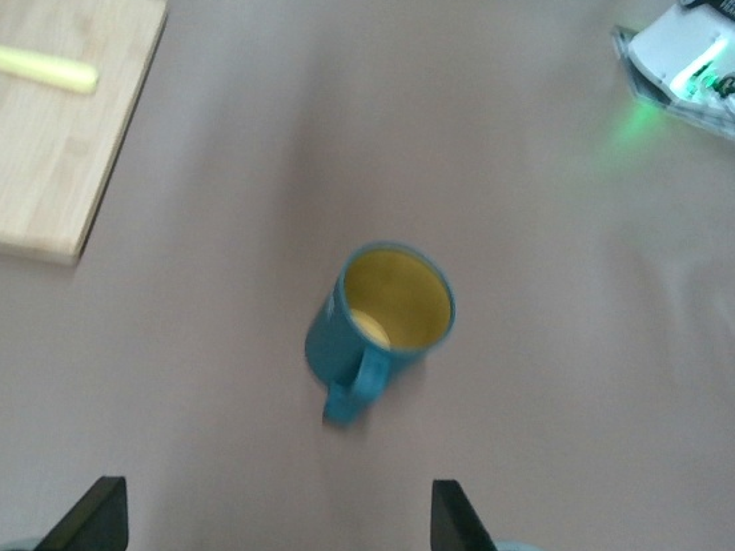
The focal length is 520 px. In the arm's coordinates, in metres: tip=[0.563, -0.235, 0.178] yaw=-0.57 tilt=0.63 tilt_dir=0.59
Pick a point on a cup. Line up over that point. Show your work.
Cup: at (386, 314)
Where the gripper would land: (216, 527)
Gap right in the picture ≈ 0.120 m
Gap up in the picture ≈ 0.152 m
Picture right, in the arm's axes = (cos(yaw), sin(yaw)) = (cos(-0.57), sin(-0.57)) = (0.842, -0.540)
Picture up, in the arm's axes = (-sin(yaw), cos(yaw)) = (0.540, 0.842)
Move = gap right × picture right + gap up × picture up = 0.120 × (0.842, -0.540) + 0.152 × (0.540, 0.842) = (0.183, 0.063) m
New position = tip + move = (0.563, -0.235) + (0.183, 0.063) = (0.746, -0.172) m
Distance to move = √(0.183² + 0.063²) = 0.194 m
Lined up before the move (within 0.02 m)? 0.194 ≥ 0.02, so no
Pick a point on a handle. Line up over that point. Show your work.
Handle: at (76, 76)
Where the gripper would land: (216, 527)
Gap right in the picture ≈ -0.146 m
Gap up in the picture ≈ 0.353 m
Picture right, in the arm's axes = (cos(yaw), sin(yaw)) = (cos(-0.57), sin(-0.57)) = (0.842, -0.540)
Picture up, in the arm's axes = (-sin(yaw), cos(yaw)) = (0.540, 0.842)
Move = gap right × picture right + gap up × picture up = -0.146 × (0.842, -0.540) + 0.353 × (0.540, 0.842) = (0.068, 0.376) m
New position = tip + move = (0.563, -0.235) + (0.068, 0.376) = (0.631, 0.141) m
Distance to move = √(0.068² + 0.376²) = 0.382 m
Lined up before the move (within 0.02 m)? 0.382 ≥ 0.02, so no
